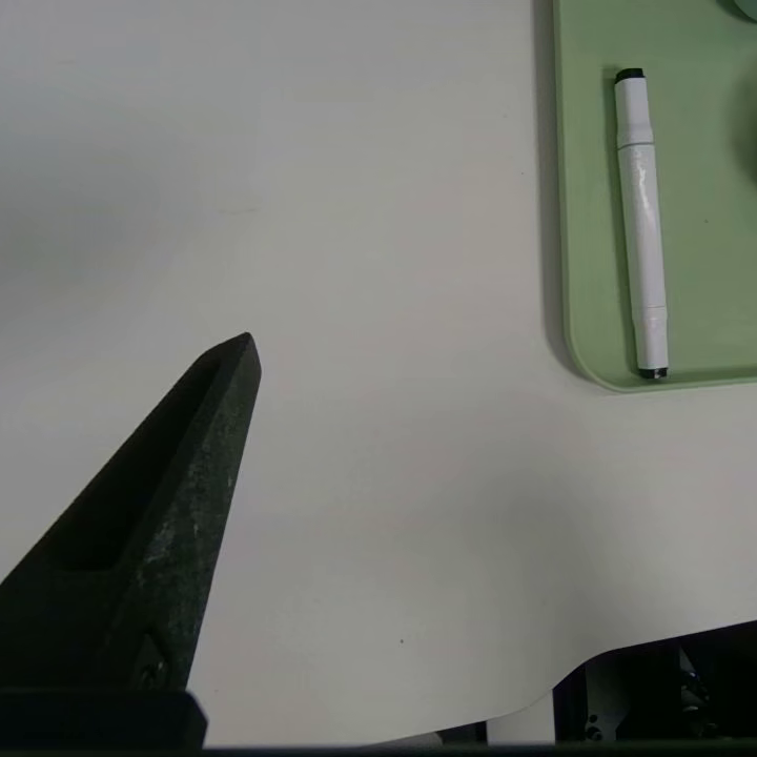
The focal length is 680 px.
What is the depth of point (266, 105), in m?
0.307
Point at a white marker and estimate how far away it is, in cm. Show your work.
Position in the image: (633, 93)
Endpoints: (628, 69), (656, 378)
Size in the image = √((656 − 628)² + (378 − 69)²) = 310 px
Real size ≈ 15.5 cm
Distance from the camera = focal length × real size / size in the image = 680 × 15.5 / 310 = 34.0 cm
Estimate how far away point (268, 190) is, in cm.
31.0
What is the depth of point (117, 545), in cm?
7.8
